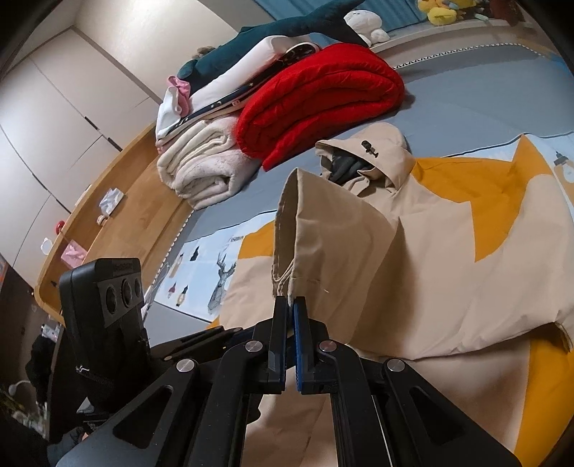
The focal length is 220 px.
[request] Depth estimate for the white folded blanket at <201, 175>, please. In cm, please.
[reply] 84.9 cm.
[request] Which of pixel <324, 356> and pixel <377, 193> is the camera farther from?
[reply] Pixel <377, 193>.
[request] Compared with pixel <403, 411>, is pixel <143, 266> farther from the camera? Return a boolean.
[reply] True
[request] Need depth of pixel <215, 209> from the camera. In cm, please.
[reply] 94.8 cm.
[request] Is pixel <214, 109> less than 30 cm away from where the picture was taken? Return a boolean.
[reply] False
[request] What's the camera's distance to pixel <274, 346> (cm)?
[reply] 8.2 cm.
